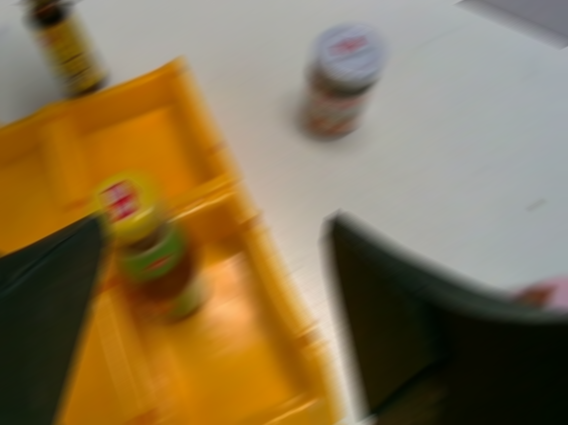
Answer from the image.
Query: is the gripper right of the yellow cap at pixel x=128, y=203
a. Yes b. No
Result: a.
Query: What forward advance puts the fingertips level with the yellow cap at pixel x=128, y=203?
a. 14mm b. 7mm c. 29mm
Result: c.
